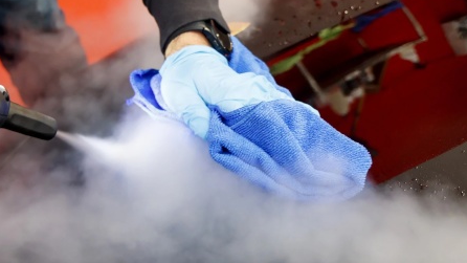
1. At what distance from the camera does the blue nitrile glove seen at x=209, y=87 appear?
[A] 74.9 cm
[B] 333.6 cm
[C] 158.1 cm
A
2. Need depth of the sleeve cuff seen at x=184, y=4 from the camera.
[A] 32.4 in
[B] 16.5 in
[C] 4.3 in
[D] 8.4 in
A
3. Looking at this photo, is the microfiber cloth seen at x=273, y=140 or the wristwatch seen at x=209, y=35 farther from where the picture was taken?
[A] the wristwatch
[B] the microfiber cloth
A
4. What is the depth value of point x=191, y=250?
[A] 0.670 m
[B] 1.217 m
A
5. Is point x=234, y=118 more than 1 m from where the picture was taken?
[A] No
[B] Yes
A
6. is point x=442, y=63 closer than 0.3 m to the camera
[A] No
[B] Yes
A
